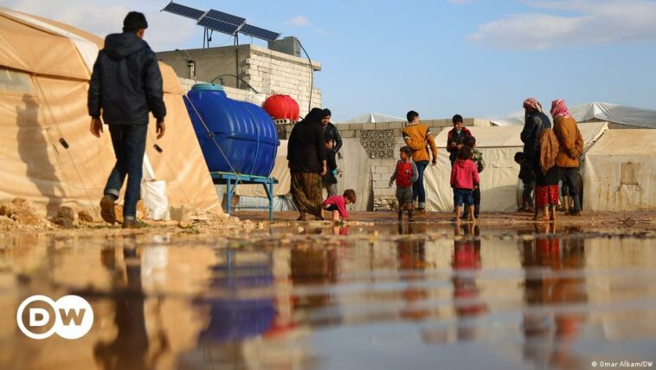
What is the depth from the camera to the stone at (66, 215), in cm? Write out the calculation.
Opposite edges: (54, 217), (78, 217)
True span parallel to the image plane ≈ 25.0 cm
Span in the image = 78 - 54 = 24 px
Focal length ≈ 1070 px
Distance = focal length × true span / span in the image = 1070 × 25.0 / 24 = 1114.6 cm
